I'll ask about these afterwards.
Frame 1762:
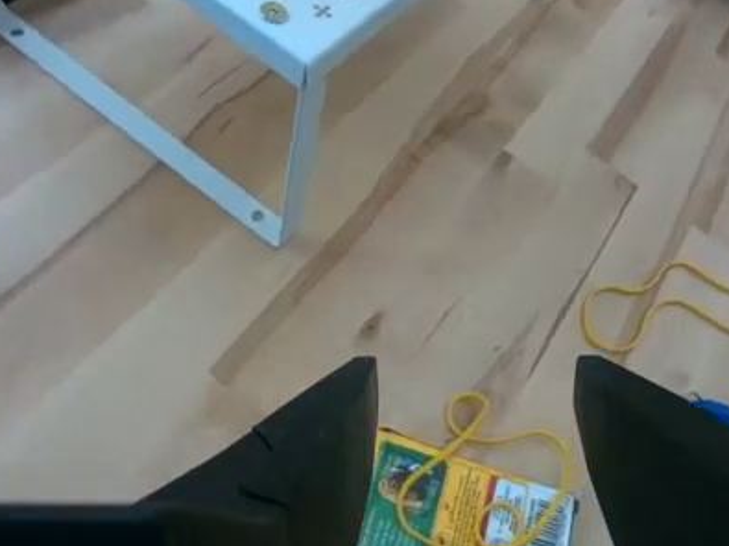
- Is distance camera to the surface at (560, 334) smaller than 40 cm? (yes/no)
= yes
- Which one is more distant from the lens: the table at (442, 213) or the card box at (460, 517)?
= table
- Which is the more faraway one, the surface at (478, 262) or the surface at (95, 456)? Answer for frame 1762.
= surface at (478, 262)
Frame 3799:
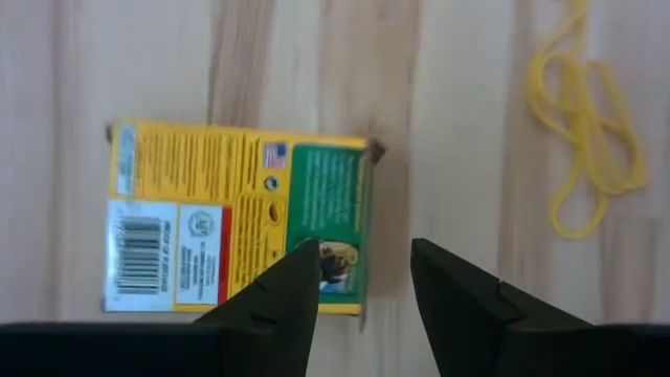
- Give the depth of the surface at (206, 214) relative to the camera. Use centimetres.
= 12.9
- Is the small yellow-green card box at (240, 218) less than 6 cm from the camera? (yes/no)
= no
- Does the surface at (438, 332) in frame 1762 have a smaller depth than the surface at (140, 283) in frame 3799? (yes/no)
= no
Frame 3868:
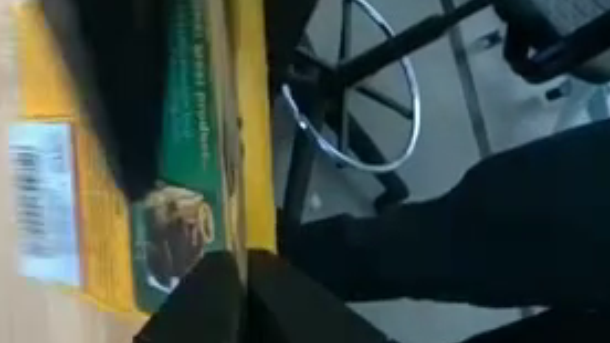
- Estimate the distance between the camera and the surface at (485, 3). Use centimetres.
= 138.9
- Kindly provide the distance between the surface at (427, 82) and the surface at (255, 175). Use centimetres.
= 205.7
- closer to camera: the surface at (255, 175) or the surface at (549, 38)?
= surface at (255, 175)
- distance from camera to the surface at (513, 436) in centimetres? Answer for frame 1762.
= 29.9
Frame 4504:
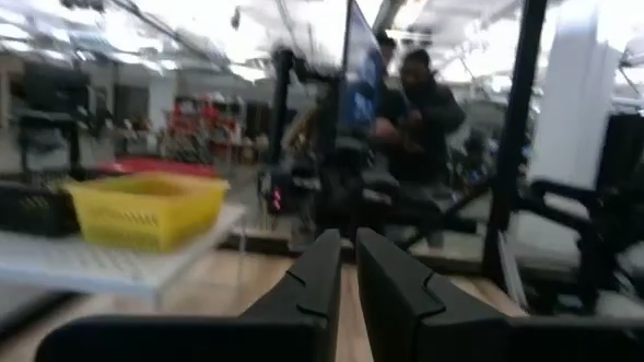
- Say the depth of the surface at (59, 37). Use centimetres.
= 393.9
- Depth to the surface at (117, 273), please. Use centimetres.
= 29.4
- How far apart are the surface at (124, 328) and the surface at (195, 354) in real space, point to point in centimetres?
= 0.7
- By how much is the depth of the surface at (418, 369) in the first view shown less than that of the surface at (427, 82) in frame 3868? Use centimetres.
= 181.8
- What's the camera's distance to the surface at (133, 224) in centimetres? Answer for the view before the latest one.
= 13.3
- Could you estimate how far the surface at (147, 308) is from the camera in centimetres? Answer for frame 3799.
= 12.8
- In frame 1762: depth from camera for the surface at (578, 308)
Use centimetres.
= 33.8
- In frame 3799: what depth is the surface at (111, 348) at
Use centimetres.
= 3.5
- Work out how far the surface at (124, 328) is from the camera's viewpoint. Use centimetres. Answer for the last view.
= 3.4
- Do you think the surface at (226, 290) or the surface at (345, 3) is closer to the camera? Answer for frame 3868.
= surface at (226, 290)
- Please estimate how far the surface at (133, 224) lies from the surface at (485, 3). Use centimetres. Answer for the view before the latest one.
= 134.4
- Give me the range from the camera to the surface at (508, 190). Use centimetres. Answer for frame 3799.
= 16.0
